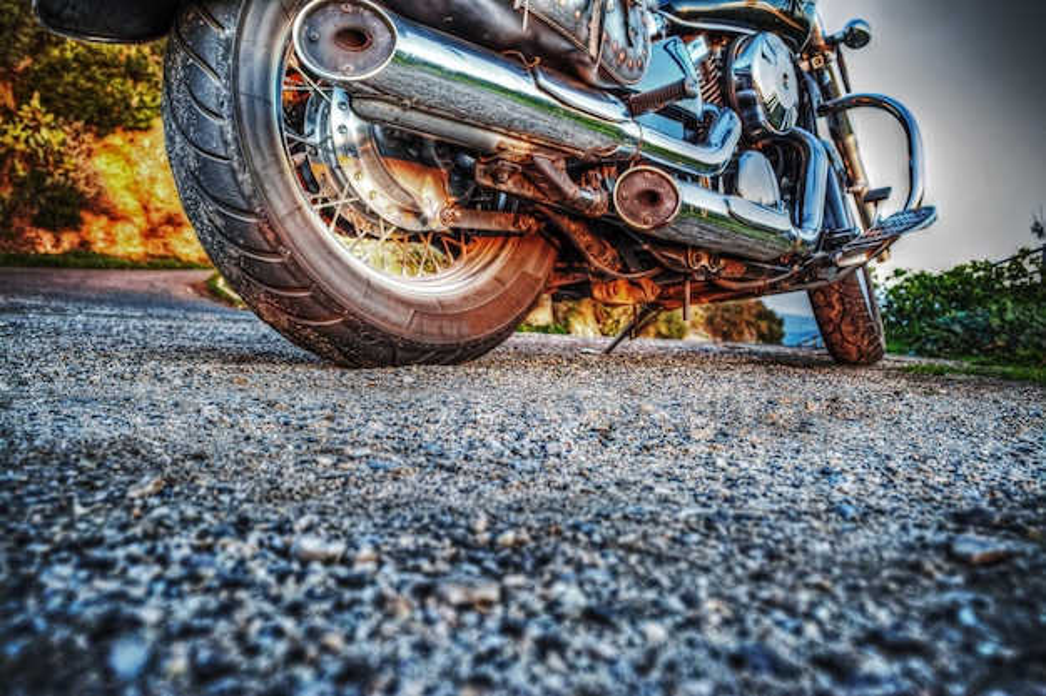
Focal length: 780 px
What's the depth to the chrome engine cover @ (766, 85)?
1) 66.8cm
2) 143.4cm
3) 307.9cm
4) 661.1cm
2
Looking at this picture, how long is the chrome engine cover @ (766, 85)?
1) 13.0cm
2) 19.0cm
2
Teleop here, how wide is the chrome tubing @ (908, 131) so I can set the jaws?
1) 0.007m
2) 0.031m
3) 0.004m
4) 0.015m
2
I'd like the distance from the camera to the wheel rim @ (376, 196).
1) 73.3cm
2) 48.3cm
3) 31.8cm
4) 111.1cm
4
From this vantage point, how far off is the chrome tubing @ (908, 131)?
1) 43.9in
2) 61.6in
2
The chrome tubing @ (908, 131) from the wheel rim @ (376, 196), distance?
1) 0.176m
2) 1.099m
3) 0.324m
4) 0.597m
2
